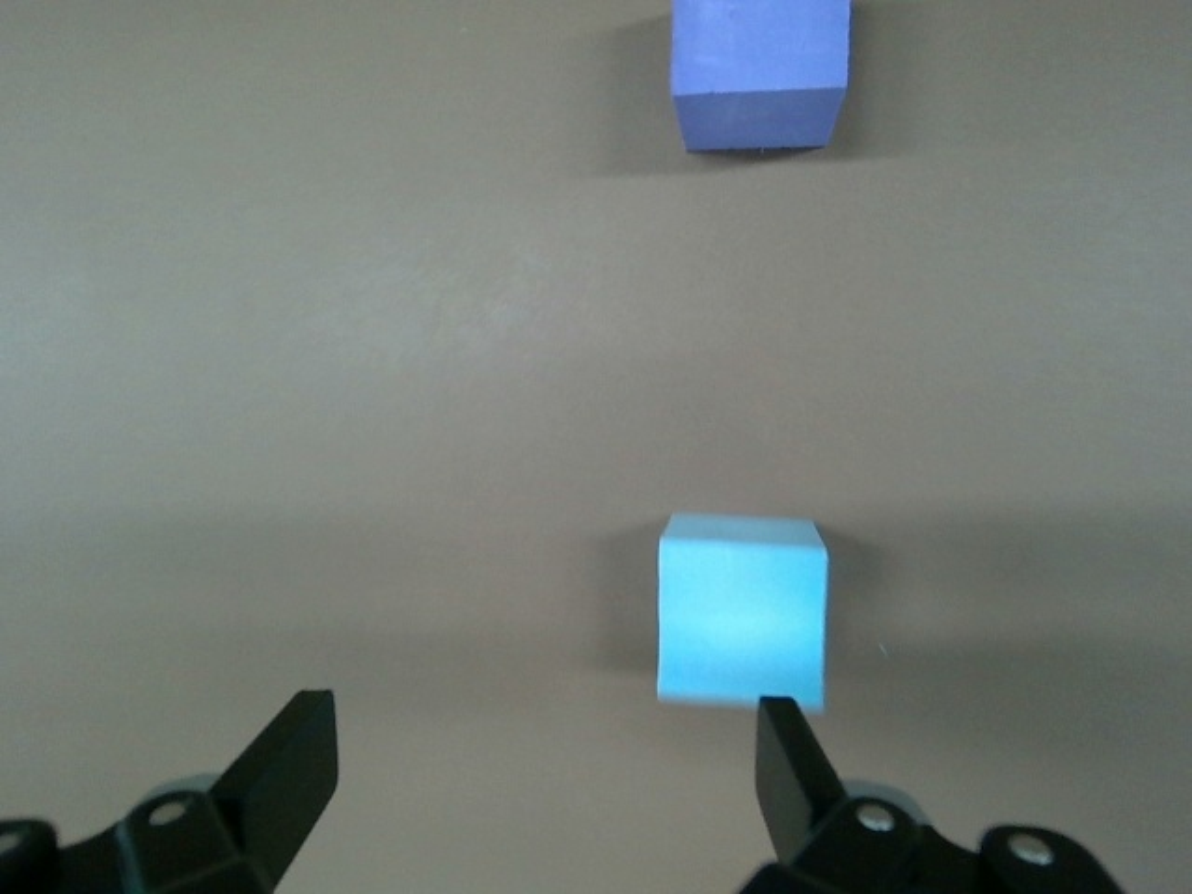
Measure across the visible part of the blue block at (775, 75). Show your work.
Actual size ~ 5.9 cm
Endpoints: (671, 75), (846, 75)
Size in the image = 846 - 671 = 175 px
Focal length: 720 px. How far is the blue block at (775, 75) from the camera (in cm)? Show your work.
Depth = focal length * actual size / size in the image = 720 * 5.9 / 175 = 24.3 cm
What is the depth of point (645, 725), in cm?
33.5
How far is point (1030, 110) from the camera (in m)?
0.284
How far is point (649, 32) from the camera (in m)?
0.308
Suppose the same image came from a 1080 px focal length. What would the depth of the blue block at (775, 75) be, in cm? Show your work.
Depth = focal length * actual size / size in the image = 1080 * 5.9 / 175 = 36.4 cm
